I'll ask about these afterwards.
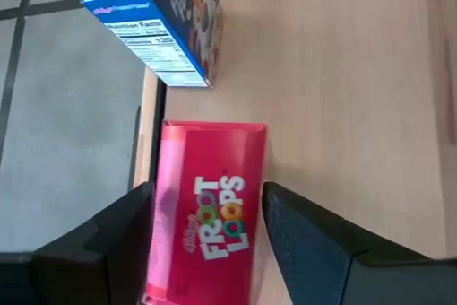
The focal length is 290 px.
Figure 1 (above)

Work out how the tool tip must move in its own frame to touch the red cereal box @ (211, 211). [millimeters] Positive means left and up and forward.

[2, -1, -9]

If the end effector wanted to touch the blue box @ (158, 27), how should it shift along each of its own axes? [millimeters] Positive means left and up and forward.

[26, 62, 70]

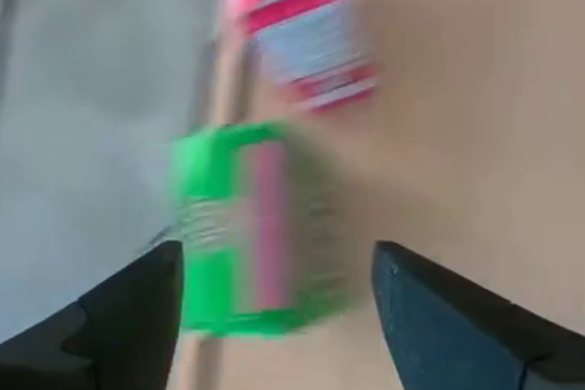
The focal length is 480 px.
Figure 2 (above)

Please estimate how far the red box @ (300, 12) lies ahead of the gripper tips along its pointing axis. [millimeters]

82

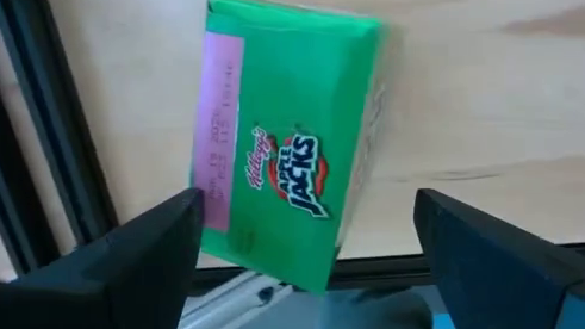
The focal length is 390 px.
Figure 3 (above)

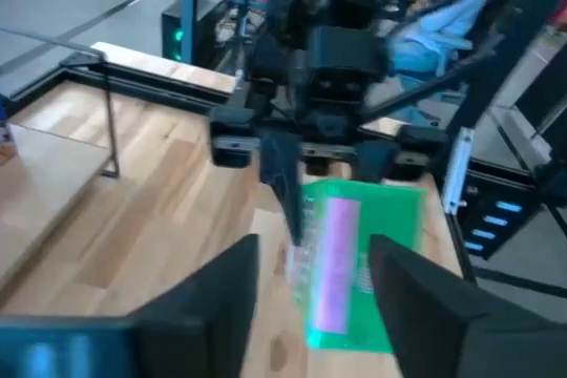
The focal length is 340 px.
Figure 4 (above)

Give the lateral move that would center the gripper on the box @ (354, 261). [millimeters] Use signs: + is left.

-17

